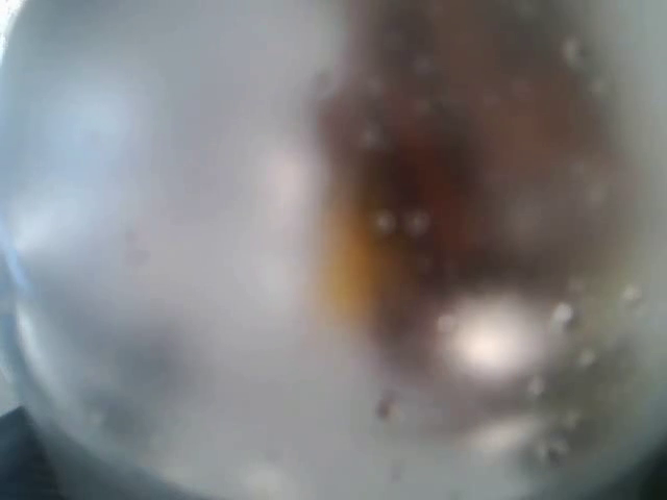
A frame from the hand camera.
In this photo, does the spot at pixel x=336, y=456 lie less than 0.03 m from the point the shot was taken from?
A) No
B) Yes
A
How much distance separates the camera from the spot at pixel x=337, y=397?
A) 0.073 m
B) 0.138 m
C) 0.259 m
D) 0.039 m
A
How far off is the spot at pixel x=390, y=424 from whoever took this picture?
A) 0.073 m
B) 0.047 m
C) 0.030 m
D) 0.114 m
A
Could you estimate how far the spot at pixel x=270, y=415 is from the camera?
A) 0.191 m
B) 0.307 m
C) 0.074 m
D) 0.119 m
C
